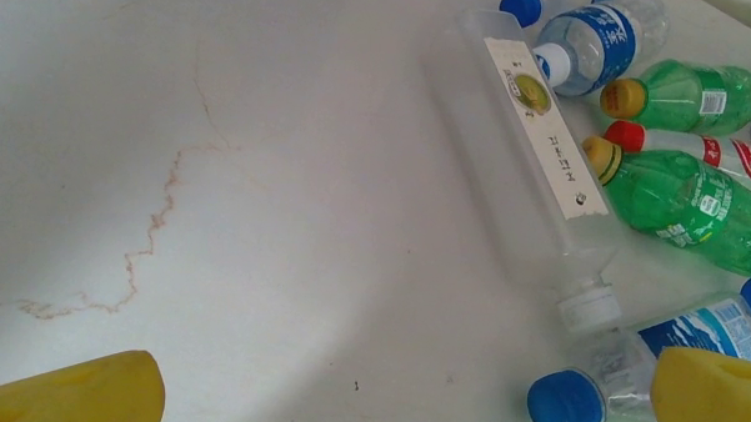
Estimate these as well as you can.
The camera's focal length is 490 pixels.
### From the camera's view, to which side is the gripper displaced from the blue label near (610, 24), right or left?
left

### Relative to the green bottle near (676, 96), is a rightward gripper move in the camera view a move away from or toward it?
toward

